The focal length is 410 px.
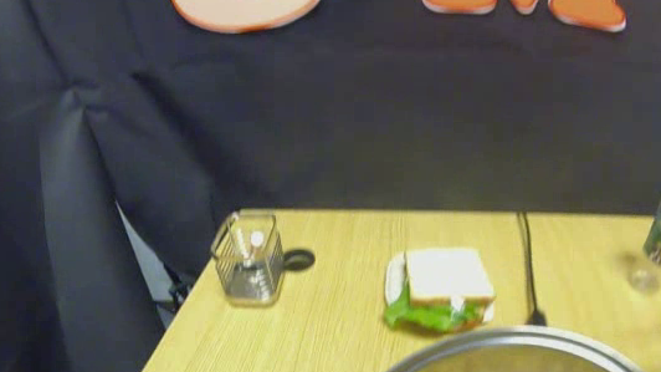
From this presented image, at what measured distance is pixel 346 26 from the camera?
572mm

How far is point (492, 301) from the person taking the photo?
0.494 m

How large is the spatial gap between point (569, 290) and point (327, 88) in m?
0.527

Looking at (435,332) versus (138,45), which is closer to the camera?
(435,332)

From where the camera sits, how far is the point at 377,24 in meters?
0.560

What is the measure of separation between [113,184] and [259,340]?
561 millimetres

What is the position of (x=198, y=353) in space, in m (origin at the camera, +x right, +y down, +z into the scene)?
(-0.173, 0.255, 0.467)

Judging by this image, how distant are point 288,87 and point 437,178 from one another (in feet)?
1.048

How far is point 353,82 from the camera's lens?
0.632m

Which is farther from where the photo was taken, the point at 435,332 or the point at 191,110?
the point at 191,110

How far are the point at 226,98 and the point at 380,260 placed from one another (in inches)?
16.52

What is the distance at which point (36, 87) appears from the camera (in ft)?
1.896

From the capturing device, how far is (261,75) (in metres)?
0.654

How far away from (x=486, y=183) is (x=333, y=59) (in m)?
0.363

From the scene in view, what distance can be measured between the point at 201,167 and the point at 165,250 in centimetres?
29.2

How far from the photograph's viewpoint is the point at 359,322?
1.666ft

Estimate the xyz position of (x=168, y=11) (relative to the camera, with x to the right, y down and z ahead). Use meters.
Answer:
(-0.261, -0.357, 0.595)

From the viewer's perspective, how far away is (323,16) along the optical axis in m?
0.565

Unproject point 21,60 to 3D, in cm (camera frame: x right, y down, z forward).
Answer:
(-54.2, -29.3, 53.7)

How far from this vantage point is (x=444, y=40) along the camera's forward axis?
0.551 meters

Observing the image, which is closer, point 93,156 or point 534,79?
point 534,79
